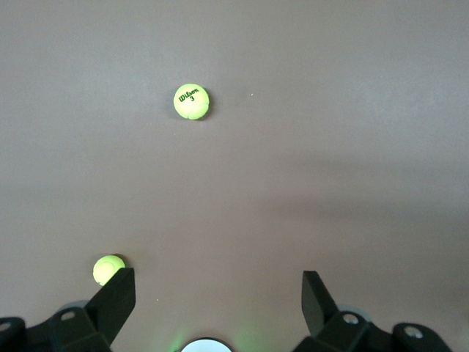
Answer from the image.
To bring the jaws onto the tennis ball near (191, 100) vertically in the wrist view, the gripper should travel 177 millimetres up.
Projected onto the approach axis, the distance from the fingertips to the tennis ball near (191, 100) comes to 390 millimetres.
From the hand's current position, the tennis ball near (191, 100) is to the left.
